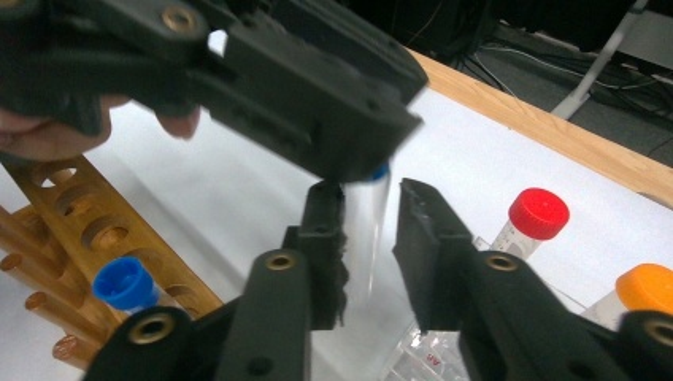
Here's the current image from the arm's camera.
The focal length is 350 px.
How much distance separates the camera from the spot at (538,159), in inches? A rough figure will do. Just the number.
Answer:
14
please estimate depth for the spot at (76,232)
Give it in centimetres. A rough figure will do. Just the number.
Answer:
17
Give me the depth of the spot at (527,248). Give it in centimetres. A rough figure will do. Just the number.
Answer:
15
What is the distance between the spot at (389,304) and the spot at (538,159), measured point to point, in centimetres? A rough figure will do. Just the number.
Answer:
23
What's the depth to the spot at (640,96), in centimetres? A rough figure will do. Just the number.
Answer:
155
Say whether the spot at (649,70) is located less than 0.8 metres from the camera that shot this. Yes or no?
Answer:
No.
